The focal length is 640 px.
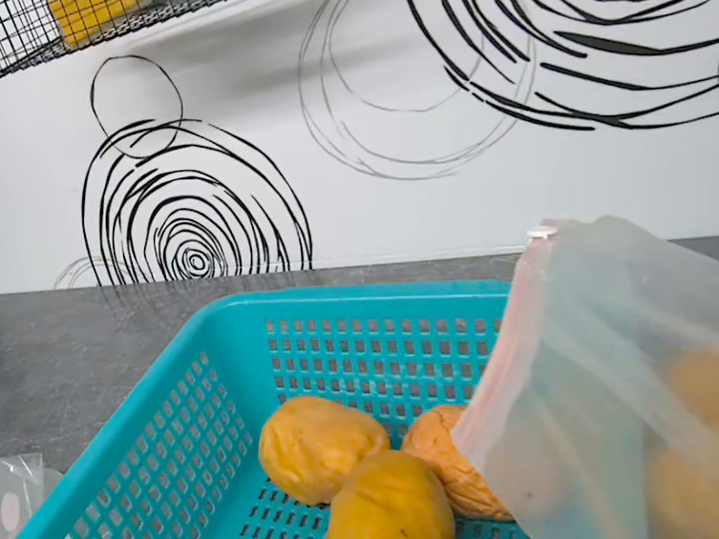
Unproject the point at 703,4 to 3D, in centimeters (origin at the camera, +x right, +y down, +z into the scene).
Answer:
(23.0, -17.8, 55.5)

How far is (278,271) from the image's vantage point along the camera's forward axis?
0.734m

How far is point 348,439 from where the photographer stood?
1.289 feet

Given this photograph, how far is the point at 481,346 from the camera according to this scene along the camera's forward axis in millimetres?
422

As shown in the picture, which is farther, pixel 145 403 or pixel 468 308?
pixel 468 308

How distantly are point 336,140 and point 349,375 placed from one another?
0.278 metres

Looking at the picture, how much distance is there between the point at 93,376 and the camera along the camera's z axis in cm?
61.8

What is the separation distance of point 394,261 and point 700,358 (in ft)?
1.342

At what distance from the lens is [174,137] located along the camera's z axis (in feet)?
2.295

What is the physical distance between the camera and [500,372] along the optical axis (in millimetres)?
206

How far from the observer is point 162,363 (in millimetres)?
413

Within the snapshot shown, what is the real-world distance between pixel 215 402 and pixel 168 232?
1.189 ft

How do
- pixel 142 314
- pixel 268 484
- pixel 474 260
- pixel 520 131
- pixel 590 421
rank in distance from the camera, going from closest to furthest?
pixel 590 421, pixel 268 484, pixel 520 131, pixel 474 260, pixel 142 314

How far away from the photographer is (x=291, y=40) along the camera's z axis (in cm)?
62.5

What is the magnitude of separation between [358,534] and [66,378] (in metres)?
0.423

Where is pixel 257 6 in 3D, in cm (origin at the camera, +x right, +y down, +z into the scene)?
(-10.1, -23.7, 61.4)

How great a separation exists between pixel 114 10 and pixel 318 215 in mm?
316

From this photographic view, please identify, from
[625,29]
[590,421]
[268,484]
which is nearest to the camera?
[590,421]

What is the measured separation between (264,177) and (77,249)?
29.9cm

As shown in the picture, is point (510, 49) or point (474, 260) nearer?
point (510, 49)

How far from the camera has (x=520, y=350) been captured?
216 mm

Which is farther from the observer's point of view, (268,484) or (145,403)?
(268,484)

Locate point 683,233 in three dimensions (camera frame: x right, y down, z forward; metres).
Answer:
(0.247, -0.028, 0.630)
